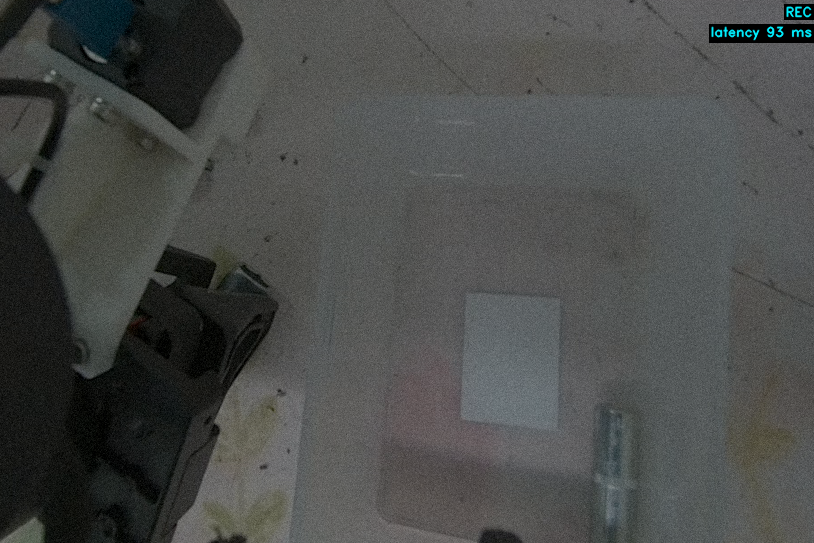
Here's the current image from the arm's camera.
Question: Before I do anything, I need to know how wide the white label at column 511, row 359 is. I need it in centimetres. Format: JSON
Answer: {"answer_cm": 3.6}

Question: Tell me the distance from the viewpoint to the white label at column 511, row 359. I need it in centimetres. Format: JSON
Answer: {"answer_cm": 23.0}

